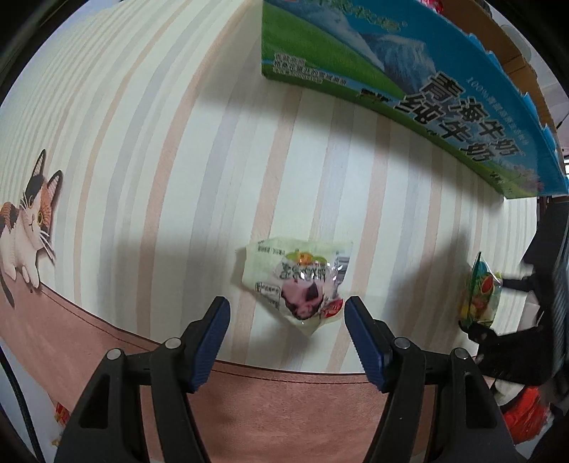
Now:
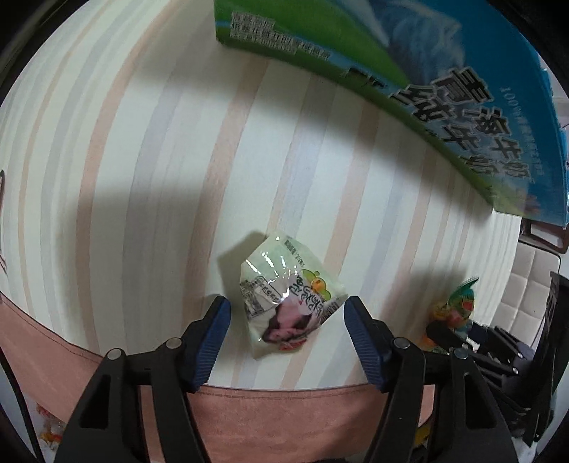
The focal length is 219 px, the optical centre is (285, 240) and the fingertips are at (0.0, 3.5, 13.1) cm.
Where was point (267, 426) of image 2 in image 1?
[311, 421]
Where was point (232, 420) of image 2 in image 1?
[276, 411]
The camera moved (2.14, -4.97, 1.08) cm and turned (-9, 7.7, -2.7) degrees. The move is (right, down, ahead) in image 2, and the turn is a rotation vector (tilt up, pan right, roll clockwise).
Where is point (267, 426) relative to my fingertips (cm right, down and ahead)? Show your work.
Same point in image 1: (311, 421)
Lens distortion: too large to triangulate
Depth: about 14.2 cm
Right of the camera: about -1.6 cm
Down from the camera: about 16.6 cm
Offset = (right, down, depth) - fingertips = (-1.6, 16.6, 14.2) - (0.0, 3.5, 13.1) = (-1.6, 13.1, 1.1) cm
Would the fingertips close on that exact spot? no
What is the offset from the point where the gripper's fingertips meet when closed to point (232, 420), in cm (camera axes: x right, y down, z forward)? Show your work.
Same point in image 1: (276, 411)
Lens distortion: too large to triangulate
Depth: about 13.4 cm
Right of the camera: about -4.4 cm
Down from the camera: about 15.1 cm
Offset = (right, down, depth) - fingertips = (-4.4, 15.1, 13.4) - (0.0, 3.5, 13.1) = (-4.4, 11.6, 0.3) cm
Would the fingertips close on that exact spot? no
